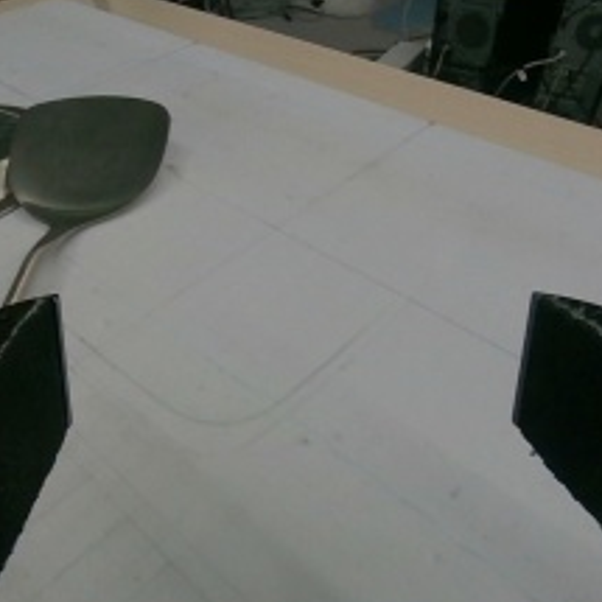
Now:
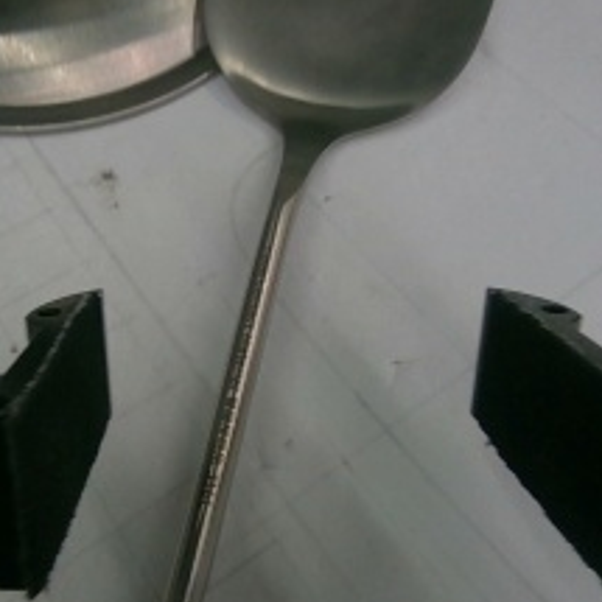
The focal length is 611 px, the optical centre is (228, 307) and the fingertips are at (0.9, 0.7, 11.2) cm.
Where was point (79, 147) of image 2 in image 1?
out of view
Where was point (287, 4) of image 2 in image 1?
[56, 166]
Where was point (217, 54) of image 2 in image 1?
[15, 194]
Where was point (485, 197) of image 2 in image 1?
[165, 240]
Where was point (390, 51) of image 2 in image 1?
[114, 179]
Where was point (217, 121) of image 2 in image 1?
[15, 228]
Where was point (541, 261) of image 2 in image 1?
[191, 264]
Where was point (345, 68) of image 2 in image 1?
[86, 189]
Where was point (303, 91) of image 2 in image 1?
[64, 204]
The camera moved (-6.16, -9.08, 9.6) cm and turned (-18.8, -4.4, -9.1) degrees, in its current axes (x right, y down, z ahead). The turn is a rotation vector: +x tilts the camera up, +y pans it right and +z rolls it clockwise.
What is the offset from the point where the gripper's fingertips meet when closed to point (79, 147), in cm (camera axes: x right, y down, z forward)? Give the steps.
In image 1: out of view, so can't triangulate
Depth ≈ 16.7 cm
Right of the camera = (x − centre x) × depth / focal length = (79 − 228) × 16.7 / 611 = -4.1 cm
Down from the camera = (y − centre y) × depth / focal length = (147 − 307) × 16.7 / 611 = -4.4 cm
Offset = (right, down, depth) − fingertips = (-4.1, -4.4, 16.7) − (0.9, 0.7, 11.2) = (-5.0, -5.1, 5.5) cm
Would the fingertips close on that exact spot? no
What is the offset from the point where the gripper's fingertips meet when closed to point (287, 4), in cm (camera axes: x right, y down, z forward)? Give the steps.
In image 1: (56, 166)
Lens distortion: small
With the camera's turn undone = (56, 166) rotated by (18.8, 4.4, 9.1) degrees = (129, -93)
Parallax in x = 129 − 287 = -158 px
Pixels from centre = 129 − 228 = -99 px
Depth = (focal length × move right − pixels from centre × move ahead) / parallax = (611 × (-6.16) − (-99) × 9.6) / (-158) = (-3763.76 − (-950.4)) / (-158) = -2813.36 / (-158) = 17.8 cm
Right of the camera = (x − centre x) × depth / focal length = (287 − 228) × 17.8 / 611 = 1.7 cm
Down from the camera = (y − centre y) × depth / focal length = (4 − 307) × 17.8 / 611 = -8.8 cm
Offset = (right, down, depth) − fingertips = (1.7, -8.8, 17.8) − (0.9, 0.7, 11.2) = (0.8, -9.5, 6.6) cm
Would the fingertips close on that exact spot? no
